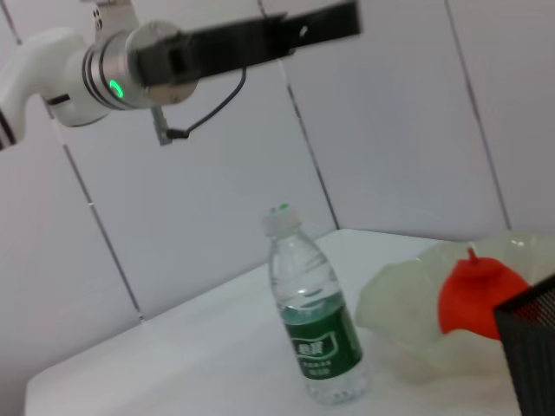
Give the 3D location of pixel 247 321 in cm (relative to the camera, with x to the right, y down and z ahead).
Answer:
(-4.9, 15.5, 72.1)

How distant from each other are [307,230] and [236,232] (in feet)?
0.466

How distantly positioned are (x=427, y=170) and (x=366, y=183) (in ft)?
0.502

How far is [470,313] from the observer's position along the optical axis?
0.453 m

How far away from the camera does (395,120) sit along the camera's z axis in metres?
0.765

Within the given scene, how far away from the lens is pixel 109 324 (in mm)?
869

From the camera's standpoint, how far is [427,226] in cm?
80.0

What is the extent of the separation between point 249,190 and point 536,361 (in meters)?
0.707

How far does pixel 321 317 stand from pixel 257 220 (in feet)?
1.743

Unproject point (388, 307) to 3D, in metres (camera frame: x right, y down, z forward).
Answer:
(0.106, 0.099, 0.531)

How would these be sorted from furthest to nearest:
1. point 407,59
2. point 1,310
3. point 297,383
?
point 1,310, point 407,59, point 297,383

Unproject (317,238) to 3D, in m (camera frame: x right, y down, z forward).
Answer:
(0.066, 0.057, 1.009)

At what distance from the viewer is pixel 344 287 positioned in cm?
72.1

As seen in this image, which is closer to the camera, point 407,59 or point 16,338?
point 407,59

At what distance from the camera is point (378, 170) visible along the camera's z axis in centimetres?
84.7

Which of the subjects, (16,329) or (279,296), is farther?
(16,329)

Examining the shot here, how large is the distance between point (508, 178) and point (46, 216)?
26.23 inches

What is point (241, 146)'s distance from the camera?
0.941 meters

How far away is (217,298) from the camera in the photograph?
863 millimetres

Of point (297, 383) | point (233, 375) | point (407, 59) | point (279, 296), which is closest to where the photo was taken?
point (279, 296)

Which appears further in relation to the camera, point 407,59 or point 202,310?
point 202,310

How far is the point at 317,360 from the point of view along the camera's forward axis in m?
0.449

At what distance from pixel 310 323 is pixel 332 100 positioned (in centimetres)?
51.8
